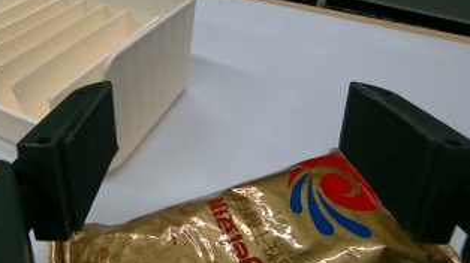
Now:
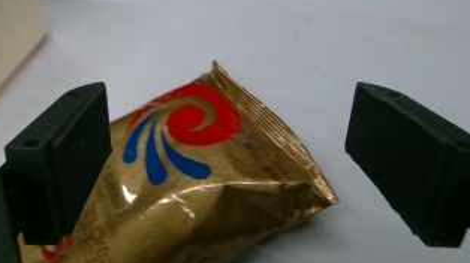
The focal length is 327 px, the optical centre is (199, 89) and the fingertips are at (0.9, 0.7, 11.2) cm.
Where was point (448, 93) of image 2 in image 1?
out of view
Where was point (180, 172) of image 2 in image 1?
[345, 229]
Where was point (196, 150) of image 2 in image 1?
[354, 213]
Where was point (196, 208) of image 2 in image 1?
[365, 261]
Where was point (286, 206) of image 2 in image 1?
out of view
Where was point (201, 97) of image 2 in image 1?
[342, 169]
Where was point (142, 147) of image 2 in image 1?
[305, 201]
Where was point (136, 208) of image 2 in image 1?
[314, 251]
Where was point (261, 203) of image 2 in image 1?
out of view
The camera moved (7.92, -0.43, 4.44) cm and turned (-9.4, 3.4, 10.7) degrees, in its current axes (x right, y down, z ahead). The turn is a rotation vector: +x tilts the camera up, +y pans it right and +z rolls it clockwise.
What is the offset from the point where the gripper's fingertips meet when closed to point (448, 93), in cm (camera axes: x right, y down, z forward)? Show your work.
Match in image 1: out of view, so can't triangulate
Estimated depth ≈ 18.3 cm
Right of the camera ≈ 14.1 cm
Down from the camera ≈ 0.2 cm
Offset = (right, down, depth) - fingertips = (14.1, 0.2, 18.3) - (0.9, 0.7, 11.2) = (13.2, -0.5, 7.1) cm
Between the fingers? no
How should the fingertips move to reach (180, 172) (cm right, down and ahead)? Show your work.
Match in image 1: (345, 229)
Lens distortion: small
With the camera's turn undone = (345, 229) rotated by (9.4, -3.4, -10.7) degrees = (333, 142)
Disparity in x = 333 - 180 = 153 px
Pixels from centre = 333 - 199 = 134 px
Depth = (focal length * move right - pixels from centre * move ahead) / disparity = (327 * 7.92 - 134 * 4.44) / 153 = (2589.84 - 594.96) / 153 = 1994.88 / 153 = 13.0 cm
Right of the camera = (x - centre x) * depth / focal length = (180 - 199) * 13.0 / 327 = -0.8 cm
Down from the camera = (y - centre y) * depth / focal length = (172 - 89) * 13.0 / 327 = 3.3 cm
Offset = (right, down, depth) - fingertips = (-0.8, 3.3, 13.0) - (0.9, 0.7, 11.2) = (-1.7, 2.6, 1.8) cm
Between the fingers? no
